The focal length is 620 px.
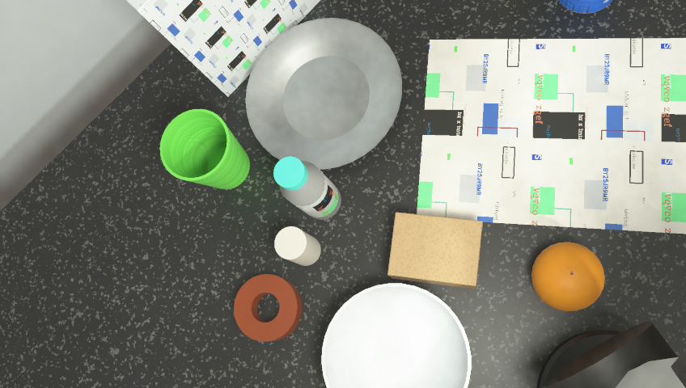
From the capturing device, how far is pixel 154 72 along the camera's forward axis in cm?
78.7

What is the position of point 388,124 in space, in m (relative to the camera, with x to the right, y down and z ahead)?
(0.050, -0.077, 0.684)

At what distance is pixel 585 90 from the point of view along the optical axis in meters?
0.668

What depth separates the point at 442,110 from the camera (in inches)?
27.42

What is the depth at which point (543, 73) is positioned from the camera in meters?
0.682

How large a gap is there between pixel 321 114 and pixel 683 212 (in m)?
0.395

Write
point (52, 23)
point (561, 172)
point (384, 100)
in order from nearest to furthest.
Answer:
1. point (561, 172)
2. point (384, 100)
3. point (52, 23)

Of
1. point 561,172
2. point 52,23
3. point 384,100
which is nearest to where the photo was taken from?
point 561,172

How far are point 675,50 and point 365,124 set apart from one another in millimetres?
337

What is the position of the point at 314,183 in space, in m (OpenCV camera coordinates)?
(-0.028, -0.011, 0.602)

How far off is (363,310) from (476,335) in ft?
0.389

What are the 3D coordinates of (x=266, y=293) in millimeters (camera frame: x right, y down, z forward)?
(-85, 111, 688)

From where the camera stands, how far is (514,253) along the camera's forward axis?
64.7cm

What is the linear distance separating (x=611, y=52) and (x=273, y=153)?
0.386 meters

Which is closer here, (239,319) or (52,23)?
(239,319)

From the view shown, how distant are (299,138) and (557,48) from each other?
0.304 metres

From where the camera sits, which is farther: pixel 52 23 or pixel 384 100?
pixel 52 23

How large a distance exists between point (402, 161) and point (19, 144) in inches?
24.71

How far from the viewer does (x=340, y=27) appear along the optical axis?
0.725 meters

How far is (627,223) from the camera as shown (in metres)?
0.630

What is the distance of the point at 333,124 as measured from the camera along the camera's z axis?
716 millimetres

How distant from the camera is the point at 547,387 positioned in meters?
0.484
